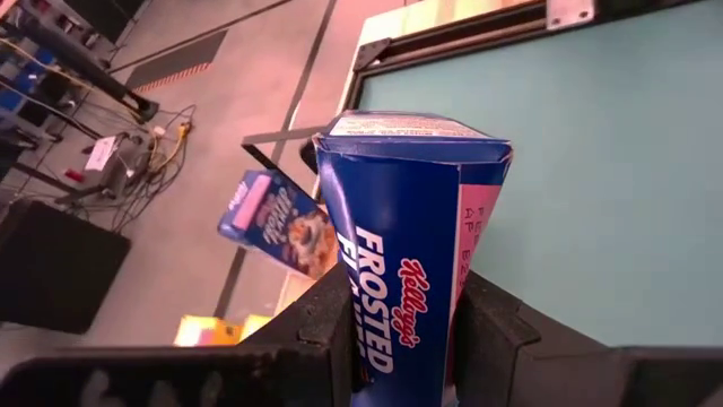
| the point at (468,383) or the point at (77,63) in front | The point at (468,383). |
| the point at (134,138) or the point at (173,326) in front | The point at (173,326). |
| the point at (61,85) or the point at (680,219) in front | The point at (680,219). |
